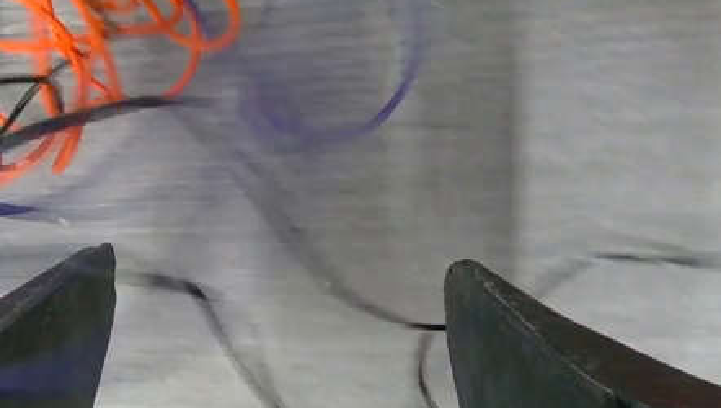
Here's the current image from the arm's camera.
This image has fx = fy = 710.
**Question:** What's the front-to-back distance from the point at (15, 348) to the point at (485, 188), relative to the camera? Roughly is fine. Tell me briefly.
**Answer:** The point at (485, 188) sits 71 mm further back.

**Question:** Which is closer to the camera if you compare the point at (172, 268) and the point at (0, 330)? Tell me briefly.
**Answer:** Closer: the point at (0, 330)

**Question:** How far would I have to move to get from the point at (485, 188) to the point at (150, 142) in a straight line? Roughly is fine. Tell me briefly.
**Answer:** They're about 81 mm apart.

